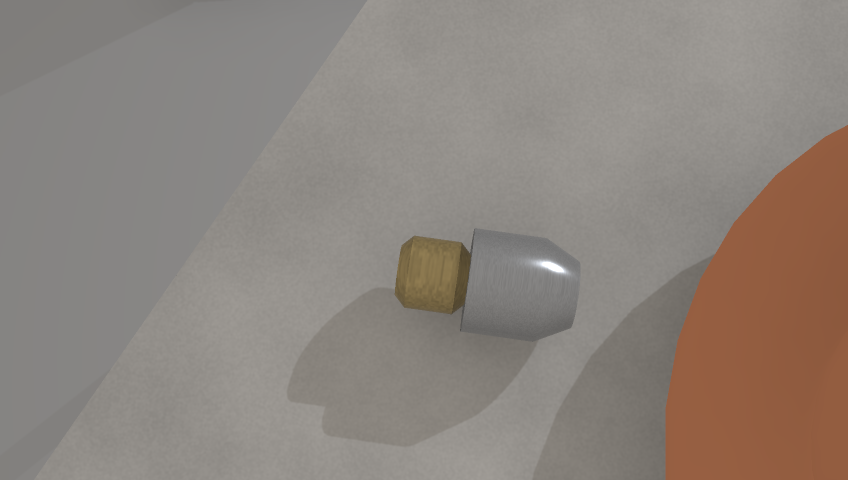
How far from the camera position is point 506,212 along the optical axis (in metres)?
0.228

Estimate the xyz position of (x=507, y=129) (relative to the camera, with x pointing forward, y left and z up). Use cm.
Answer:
(23.1, -1.8, 2.4)

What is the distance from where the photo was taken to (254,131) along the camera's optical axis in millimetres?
528

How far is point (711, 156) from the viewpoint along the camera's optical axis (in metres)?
0.230

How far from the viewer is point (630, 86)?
0.233m

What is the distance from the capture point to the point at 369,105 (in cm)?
23.2

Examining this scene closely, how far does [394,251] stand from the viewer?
226 millimetres

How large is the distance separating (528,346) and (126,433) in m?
0.085

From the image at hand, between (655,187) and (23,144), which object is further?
(23,144)

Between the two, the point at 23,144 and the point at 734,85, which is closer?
the point at 734,85

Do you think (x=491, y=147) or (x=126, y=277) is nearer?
(x=491, y=147)

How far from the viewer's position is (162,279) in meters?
0.514

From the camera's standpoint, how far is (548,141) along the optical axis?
0.758ft

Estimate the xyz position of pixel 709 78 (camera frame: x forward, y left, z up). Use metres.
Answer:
(0.234, -0.063, 0.035)

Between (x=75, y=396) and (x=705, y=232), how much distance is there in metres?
0.363

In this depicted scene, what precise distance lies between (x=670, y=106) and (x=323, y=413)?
0.100m

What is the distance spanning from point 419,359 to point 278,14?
355 millimetres

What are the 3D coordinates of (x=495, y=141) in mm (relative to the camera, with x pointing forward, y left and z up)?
(231, -15, 21)

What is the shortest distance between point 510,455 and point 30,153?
383 millimetres

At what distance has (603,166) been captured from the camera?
9.05 inches

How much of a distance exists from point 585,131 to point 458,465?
7.6 cm
